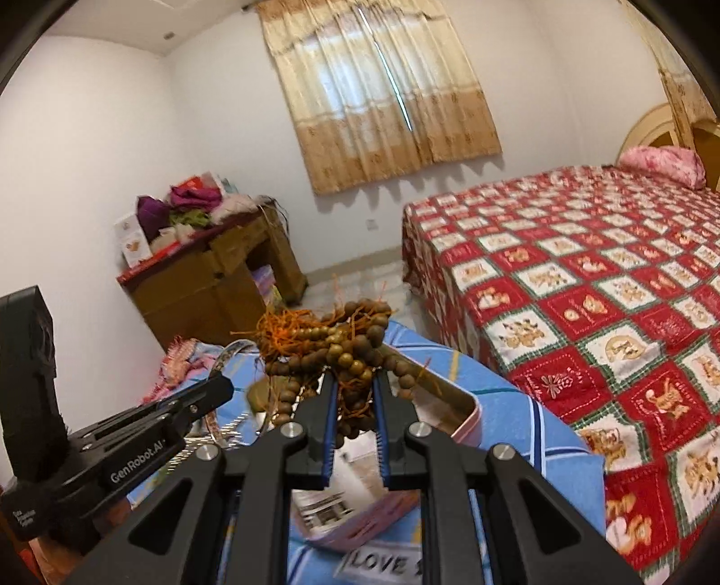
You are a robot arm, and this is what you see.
Looking at this photo, what's the depth of the surface at x=565, y=363 (centimeters)? Digits only.
21.5

I want to know how far the surface at x=285, y=298 is from the camera. I need it in centimeters. Digits only.
201.5

Camera-to-surface at x=264, y=351 range (centimeters)? Digits only.
13.8

More than 320 cm between the camera and the surface at x=274, y=298? Return a boolean.
false

Which is the far one, the surface at x=507, y=276 or the surface at x=309, y=331?
surface at x=507, y=276

